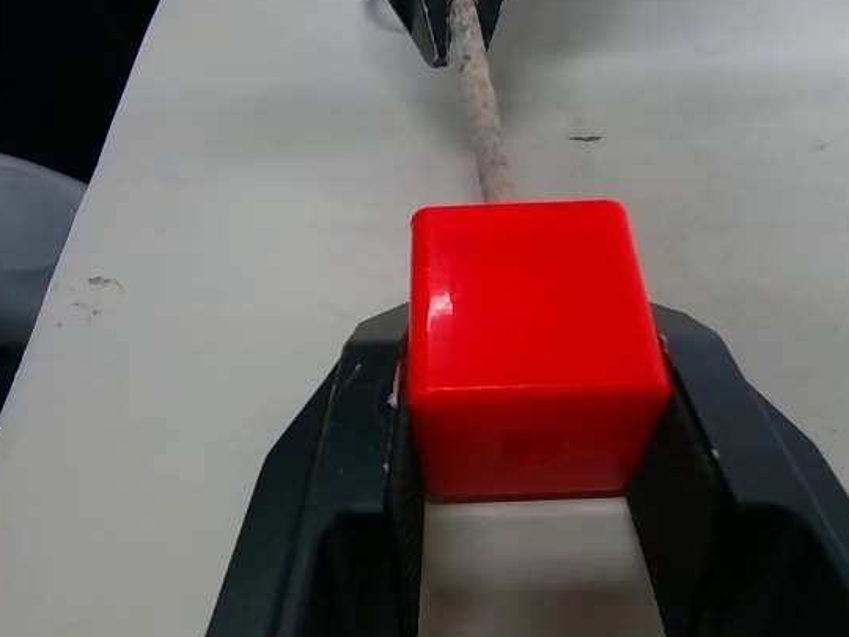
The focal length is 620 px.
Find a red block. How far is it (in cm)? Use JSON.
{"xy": [538, 384], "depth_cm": 6.5}
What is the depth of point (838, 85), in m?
0.123
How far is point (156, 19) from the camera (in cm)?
15.2
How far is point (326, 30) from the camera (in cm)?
14.5
